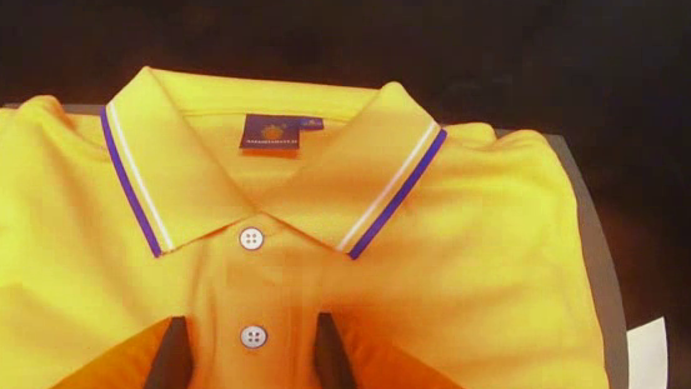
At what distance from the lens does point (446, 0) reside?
20.65 inches

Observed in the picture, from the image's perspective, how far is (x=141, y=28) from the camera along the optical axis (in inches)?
19.39

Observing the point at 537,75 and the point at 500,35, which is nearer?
the point at 500,35

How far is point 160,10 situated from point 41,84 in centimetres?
29.9

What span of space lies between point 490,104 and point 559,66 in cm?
17.1

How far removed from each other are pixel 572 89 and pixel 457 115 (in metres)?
0.272

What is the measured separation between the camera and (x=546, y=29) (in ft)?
1.891

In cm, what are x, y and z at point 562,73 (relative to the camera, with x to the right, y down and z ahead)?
(44.2, -25.0, 66.8)

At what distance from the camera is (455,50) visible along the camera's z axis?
24.11 inches

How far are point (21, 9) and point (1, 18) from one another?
0.050m

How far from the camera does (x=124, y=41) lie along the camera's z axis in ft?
1.664

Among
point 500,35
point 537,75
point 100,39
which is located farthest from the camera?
point 537,75

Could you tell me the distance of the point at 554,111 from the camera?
76.4 cm

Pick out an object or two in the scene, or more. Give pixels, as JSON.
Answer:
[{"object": "white sheet", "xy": [645, 388]}, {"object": "folded yellow polo shirt", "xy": [43, 282]}]

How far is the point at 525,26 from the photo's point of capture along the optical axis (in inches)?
22.51

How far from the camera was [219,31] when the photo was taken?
0.528m

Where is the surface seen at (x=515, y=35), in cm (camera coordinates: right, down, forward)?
(30.5, -29.1, 58.9)
